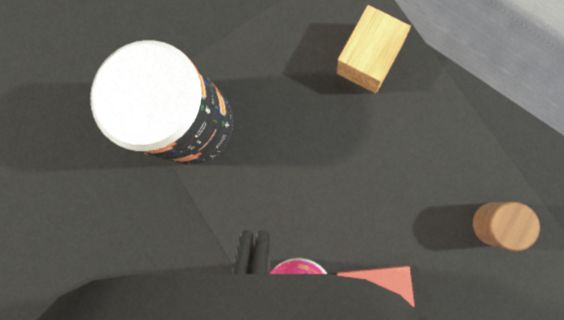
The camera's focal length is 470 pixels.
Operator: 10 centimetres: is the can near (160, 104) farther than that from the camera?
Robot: yes
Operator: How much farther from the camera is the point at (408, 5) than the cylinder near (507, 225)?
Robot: 70.3 centimetres farther.
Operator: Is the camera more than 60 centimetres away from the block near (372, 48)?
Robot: no
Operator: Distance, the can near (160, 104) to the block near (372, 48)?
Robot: It's about 16.9 centimetres.
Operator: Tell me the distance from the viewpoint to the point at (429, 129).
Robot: Roughly 39.3 centimetres from the viewpoint.
